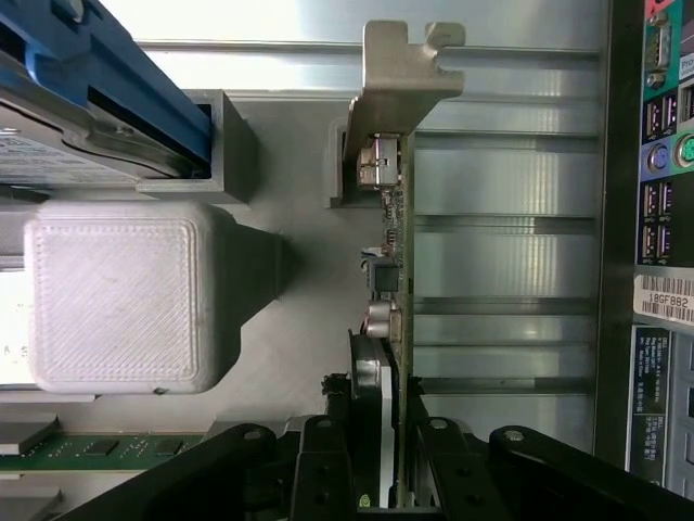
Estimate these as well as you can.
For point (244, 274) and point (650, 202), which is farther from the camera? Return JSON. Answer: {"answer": "point (650, 202)"}
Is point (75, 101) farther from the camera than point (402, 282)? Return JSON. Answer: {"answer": false}
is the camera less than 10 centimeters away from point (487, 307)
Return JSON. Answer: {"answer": false}
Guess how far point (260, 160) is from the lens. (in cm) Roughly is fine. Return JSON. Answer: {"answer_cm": 20}
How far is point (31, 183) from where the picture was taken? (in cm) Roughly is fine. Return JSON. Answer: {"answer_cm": 18}
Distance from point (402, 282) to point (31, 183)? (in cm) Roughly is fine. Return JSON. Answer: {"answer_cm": 16}
